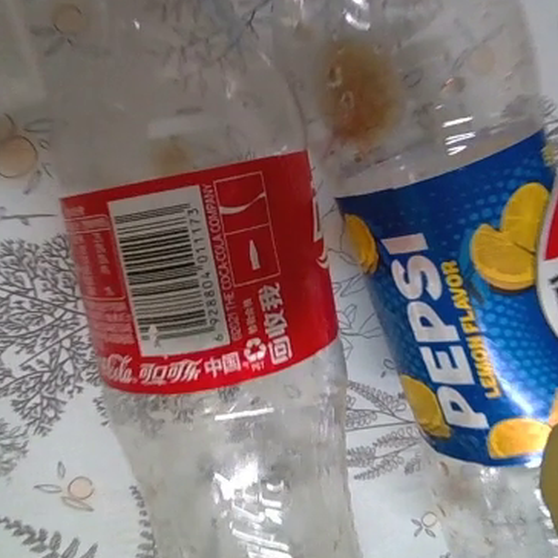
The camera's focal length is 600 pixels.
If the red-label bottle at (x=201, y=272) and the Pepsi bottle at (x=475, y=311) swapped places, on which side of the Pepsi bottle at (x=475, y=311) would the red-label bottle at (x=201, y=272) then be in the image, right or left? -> right
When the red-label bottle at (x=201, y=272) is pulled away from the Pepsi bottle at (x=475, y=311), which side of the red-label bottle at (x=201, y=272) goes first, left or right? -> left
